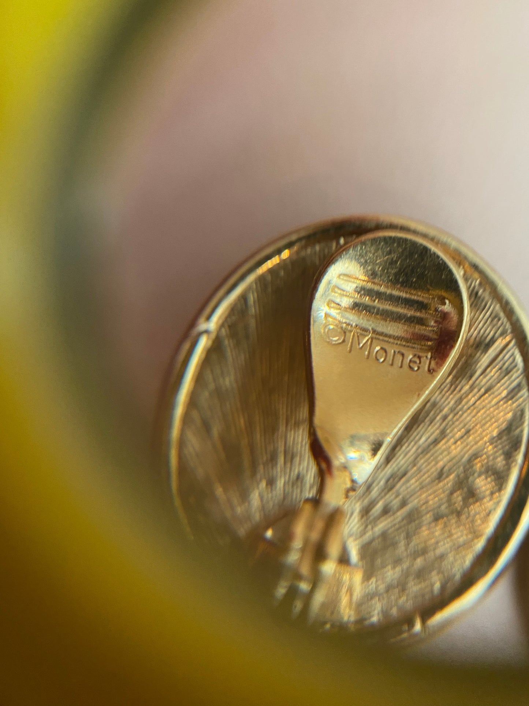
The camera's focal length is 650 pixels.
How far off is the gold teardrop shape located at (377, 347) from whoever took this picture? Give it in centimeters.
About 2.9 centimeters
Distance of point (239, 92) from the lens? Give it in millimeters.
About 34 millimeters
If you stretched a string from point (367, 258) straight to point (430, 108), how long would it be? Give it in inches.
About 0.4 inches
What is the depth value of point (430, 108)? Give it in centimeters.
About 3.4 centimeters
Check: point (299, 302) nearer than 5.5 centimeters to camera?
Yes
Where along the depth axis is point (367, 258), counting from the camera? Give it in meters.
About 0.030 meters
